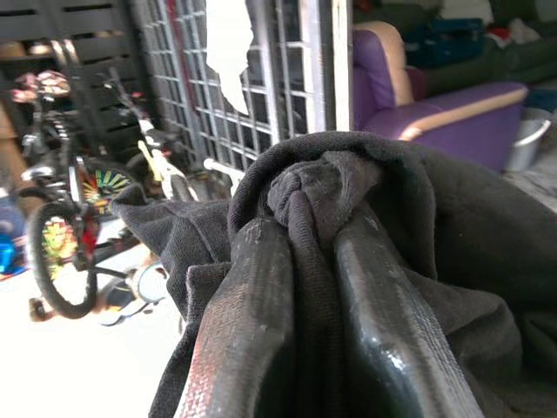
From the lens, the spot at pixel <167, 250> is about 4.9 inches away.
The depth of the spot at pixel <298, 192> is 3.4 inches.
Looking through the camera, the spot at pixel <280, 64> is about 40.2 inches away.
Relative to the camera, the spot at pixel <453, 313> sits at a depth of 3.9 inches.
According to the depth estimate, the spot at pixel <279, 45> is 39.1 inches from the camera.
